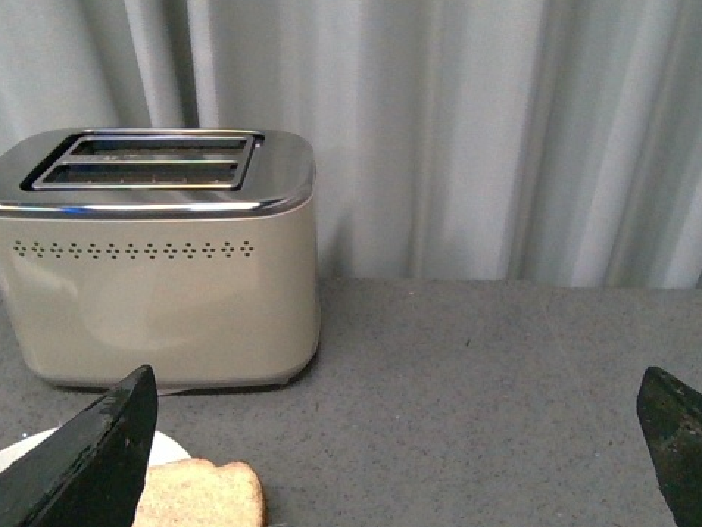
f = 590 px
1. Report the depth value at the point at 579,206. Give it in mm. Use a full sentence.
The distance from the camera to the point at 579,206 is 620 mm.
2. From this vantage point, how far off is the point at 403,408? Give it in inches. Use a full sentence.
From where the picture was taken, the point at 403,408 is about 18.9 in away.
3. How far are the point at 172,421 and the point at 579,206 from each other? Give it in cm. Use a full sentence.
Taking depth into account, the point at 172,421 and the point at 579,206 are 45.2 cm apart.
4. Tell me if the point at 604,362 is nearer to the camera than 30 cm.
no
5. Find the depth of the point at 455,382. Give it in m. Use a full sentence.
Seen from the camera, the point at 455,382 lies at a depth of 0.508 m.
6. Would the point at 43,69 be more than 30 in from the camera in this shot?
no
